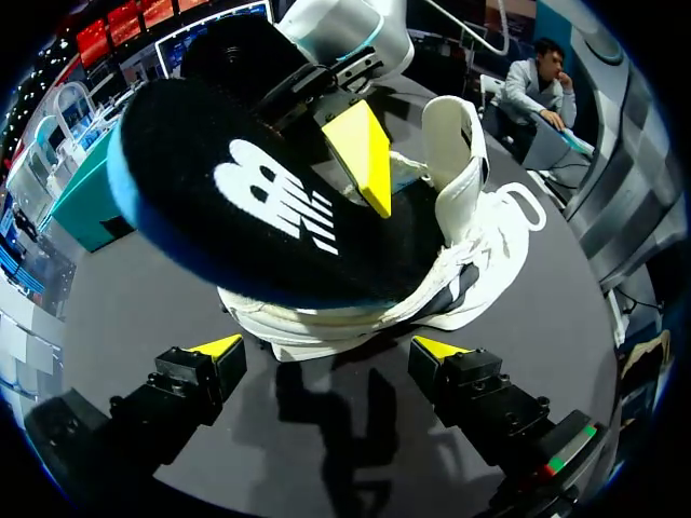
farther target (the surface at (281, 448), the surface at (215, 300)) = surface at (215, 300)
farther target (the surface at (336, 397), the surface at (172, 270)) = surface at (172, 270)
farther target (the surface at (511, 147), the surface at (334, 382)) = surface at (511, 147)
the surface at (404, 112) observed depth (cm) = 40.8
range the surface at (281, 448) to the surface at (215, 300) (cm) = 15.8
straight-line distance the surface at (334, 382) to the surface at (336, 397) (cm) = 1.4
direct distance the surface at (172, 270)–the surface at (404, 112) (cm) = 51.3
